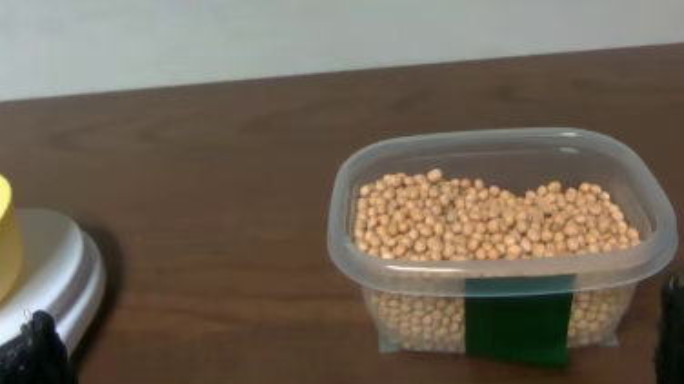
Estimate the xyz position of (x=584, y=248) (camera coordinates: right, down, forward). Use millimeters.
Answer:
(112, 26, 274)

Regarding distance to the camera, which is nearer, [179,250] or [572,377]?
[572,377]

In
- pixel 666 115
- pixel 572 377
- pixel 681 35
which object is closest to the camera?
pixel 572 377

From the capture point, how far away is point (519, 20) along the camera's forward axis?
569mm

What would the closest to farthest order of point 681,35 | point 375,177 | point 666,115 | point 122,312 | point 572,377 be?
point 572,377
point 375,177
point 122,312
point 666,115
point 681,35

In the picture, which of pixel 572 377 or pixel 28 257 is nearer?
pixel 572 377

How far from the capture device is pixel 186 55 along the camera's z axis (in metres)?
0.62

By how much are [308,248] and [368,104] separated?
20.0cm

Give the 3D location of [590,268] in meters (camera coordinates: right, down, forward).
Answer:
(0.104, 0.032, 0.249)

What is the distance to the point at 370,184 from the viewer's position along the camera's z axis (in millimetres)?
325

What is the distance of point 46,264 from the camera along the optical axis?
13.49 inches

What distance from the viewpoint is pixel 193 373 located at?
1.037ft

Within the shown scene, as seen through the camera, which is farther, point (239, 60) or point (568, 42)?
point (239, 60)

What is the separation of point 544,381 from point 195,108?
1.368 feet

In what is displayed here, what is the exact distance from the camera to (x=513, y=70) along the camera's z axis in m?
0.57

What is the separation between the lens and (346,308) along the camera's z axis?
1.119 feet

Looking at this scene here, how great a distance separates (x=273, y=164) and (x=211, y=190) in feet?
0.18

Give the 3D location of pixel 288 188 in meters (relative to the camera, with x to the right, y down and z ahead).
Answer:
(-0.040, -0.003, 0.447)

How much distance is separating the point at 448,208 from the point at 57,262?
0.23m

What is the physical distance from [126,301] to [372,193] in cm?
17.0

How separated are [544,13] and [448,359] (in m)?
0.39

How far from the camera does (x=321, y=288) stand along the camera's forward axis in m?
0.36

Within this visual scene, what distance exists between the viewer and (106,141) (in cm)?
54.8
